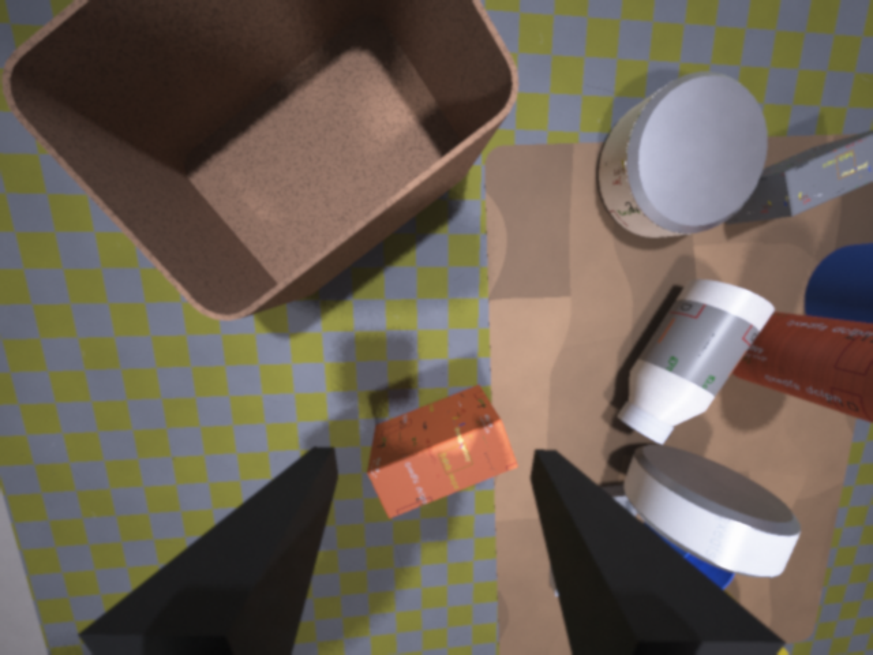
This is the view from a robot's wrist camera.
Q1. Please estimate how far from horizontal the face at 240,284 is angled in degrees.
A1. 90

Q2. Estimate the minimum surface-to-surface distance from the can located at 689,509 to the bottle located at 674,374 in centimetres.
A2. 1.3

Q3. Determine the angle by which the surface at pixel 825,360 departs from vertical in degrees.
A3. 0

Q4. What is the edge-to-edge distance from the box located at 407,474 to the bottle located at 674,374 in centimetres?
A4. 8.4

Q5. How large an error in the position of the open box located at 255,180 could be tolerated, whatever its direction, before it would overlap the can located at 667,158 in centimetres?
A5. 8.2

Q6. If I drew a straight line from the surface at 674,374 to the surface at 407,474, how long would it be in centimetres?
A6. 17.2

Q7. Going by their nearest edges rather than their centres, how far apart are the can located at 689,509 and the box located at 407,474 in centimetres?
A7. 9.4

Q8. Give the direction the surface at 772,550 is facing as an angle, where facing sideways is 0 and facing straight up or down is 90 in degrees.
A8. 90

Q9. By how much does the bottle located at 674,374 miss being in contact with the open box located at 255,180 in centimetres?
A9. 16.1

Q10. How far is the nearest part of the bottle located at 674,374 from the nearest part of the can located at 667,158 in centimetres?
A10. 3.0

